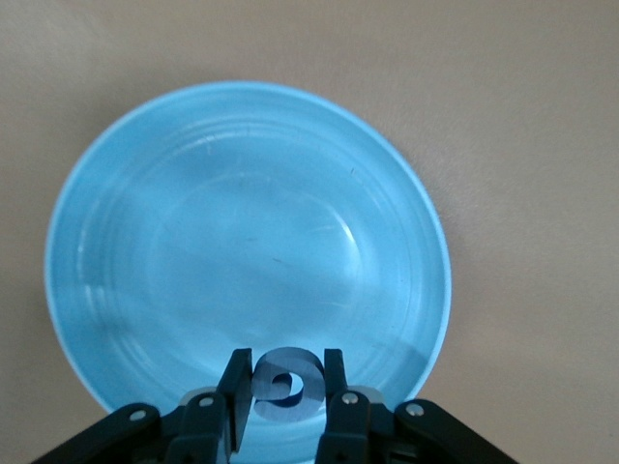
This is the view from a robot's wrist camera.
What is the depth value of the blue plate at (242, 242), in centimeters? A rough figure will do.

20 centimeters or so.

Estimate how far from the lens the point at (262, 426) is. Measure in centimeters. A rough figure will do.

Somewhere near 21 centimeters.

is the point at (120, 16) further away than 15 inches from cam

no

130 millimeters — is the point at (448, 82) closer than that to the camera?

no

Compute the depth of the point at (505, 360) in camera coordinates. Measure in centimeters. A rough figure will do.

About 21 centimeters from the camera.

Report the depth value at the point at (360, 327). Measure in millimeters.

Around 199 millimeters.

